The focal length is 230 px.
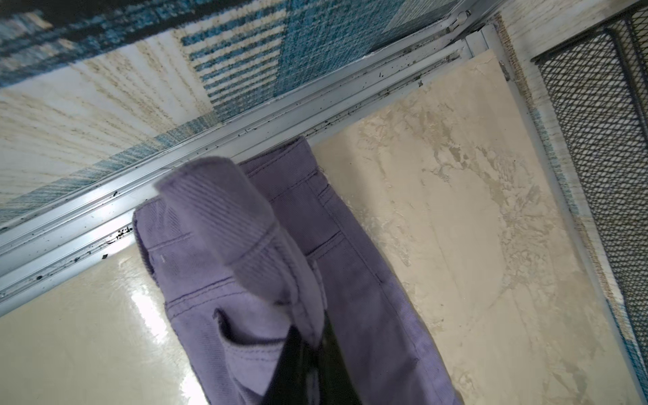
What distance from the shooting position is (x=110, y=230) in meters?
0.22

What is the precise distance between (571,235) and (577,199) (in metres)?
0.05

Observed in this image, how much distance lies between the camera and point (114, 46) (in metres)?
0.11

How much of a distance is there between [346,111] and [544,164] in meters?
0.27

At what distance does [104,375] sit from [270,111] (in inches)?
10.69

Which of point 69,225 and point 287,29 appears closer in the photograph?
point 287,29

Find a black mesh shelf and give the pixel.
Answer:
[596,140]

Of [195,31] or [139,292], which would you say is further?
[139,292]

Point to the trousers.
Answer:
(350, 280)

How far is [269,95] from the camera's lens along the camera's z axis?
0.810 ft

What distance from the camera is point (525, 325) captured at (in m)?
0.28

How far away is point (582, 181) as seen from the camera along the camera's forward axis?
24.4cm

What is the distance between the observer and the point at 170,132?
0.21 m

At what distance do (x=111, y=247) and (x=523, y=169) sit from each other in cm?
47.4

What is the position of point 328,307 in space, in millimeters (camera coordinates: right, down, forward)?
(13, 102, 223)

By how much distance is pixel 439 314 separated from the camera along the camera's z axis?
25.4 cm

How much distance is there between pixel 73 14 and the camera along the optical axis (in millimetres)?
88

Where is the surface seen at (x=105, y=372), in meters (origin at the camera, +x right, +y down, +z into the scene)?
(-0.175, 0.137, 0.189)

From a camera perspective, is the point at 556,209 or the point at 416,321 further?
the point at 556,209
